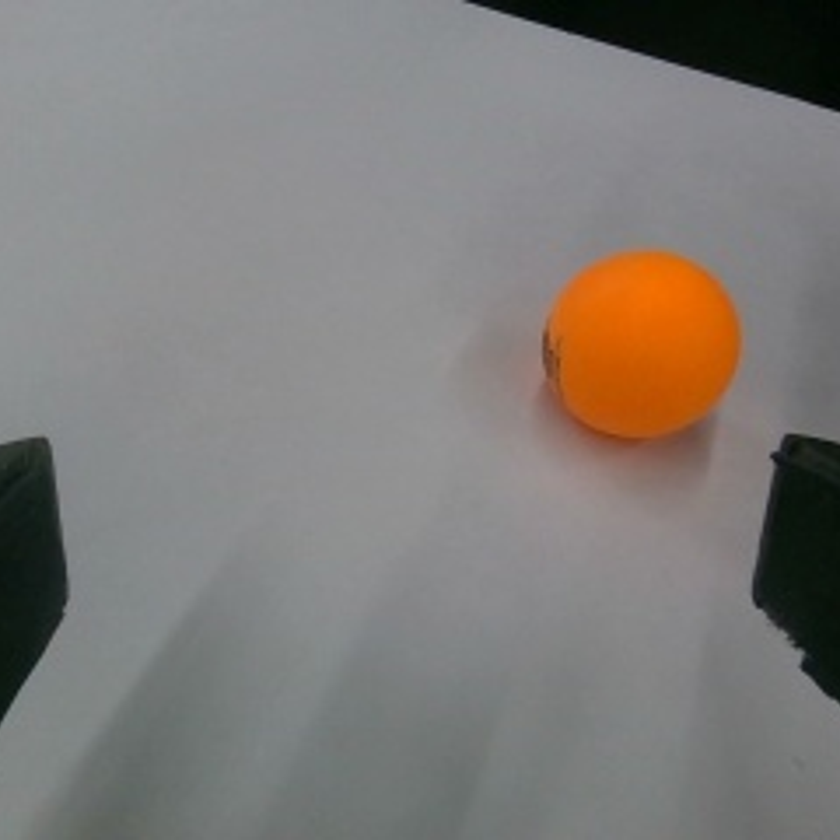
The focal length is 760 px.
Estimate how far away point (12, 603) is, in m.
0.074
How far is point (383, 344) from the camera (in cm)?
18.8
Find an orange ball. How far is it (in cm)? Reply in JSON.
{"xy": [645, 323], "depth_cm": 14.9}
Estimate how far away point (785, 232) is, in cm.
24.6
